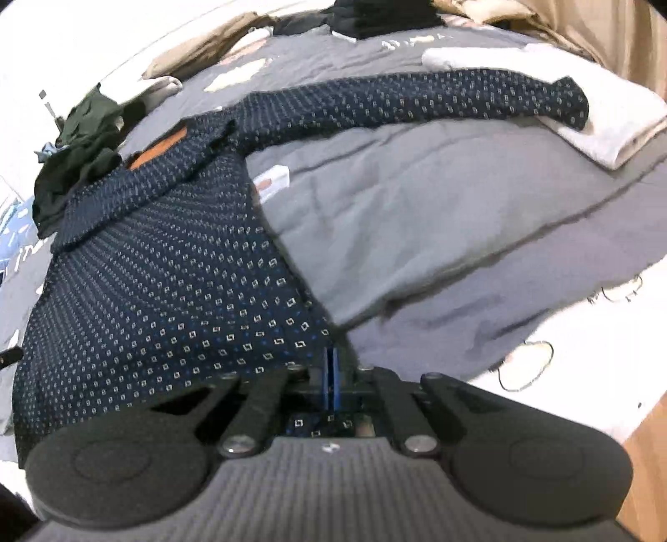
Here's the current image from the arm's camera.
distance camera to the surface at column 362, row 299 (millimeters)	195
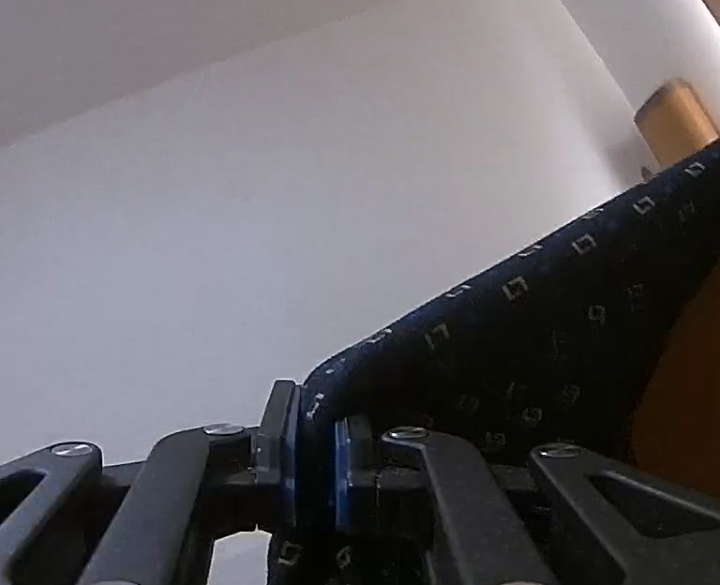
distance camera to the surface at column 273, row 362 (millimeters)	2117
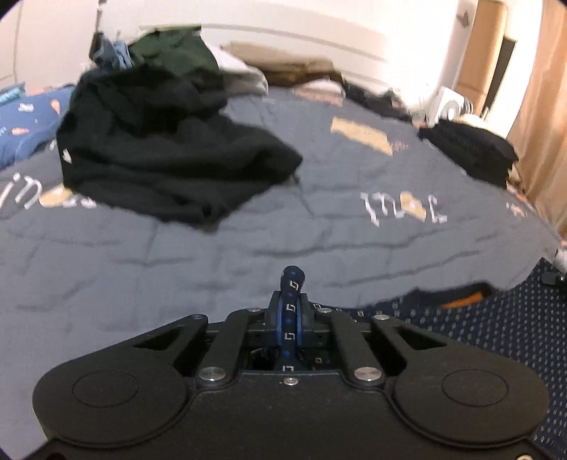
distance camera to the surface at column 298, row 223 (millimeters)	311
